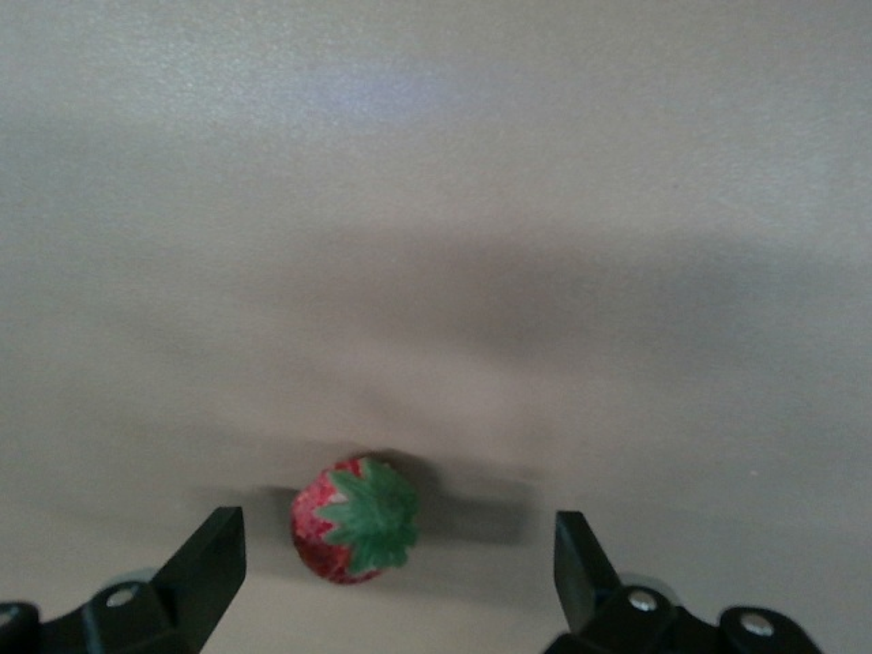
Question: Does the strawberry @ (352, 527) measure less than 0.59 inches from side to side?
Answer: No

